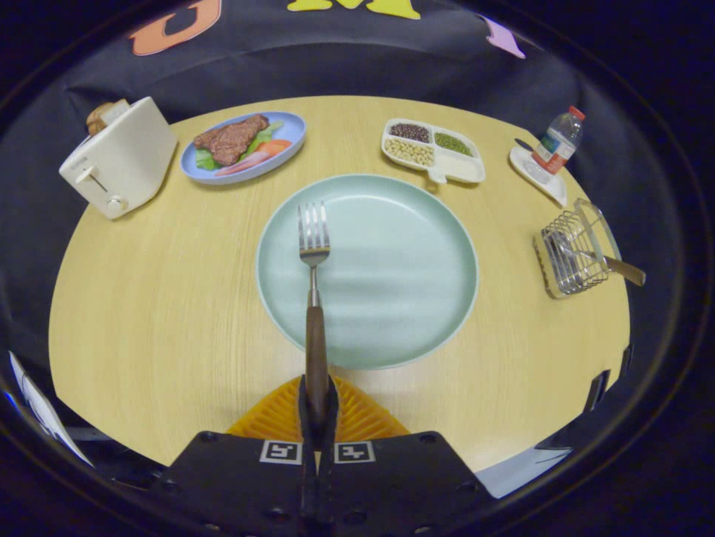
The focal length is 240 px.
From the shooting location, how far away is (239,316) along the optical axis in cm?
20.4

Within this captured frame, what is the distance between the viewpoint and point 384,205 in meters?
0.258

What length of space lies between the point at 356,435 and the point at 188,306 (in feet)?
0.718

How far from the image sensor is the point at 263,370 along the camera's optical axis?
184 mm

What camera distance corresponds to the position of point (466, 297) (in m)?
0.207

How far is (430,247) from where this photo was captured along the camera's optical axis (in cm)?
24.0

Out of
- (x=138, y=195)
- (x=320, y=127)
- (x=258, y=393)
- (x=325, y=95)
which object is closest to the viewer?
(x=258, y=393)

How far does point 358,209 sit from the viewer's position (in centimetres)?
25.3

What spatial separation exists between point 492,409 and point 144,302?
1.352ft

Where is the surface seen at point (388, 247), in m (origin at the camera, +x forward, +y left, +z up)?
(0.238, -0.031, 0.023)

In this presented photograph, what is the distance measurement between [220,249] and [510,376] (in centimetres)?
35.5

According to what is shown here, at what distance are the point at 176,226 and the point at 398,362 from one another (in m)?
0.314

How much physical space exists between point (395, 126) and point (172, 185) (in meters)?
0.391

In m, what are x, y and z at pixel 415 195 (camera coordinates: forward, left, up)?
(0.250, -0.066, 0.092)

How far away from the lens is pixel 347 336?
0.642 feet

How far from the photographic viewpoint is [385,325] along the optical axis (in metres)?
0.204

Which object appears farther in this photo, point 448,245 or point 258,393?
point 448,245

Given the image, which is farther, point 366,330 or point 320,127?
point 320,127

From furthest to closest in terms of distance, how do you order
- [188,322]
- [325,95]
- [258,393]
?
[325,95] > [188,322] > [258,393]

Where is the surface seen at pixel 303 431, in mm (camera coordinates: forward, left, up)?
(75, 20, -78)

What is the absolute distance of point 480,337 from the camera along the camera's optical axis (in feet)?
0.686

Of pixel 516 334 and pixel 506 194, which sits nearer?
pixel 516 334

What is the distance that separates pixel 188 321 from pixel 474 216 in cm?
35.9
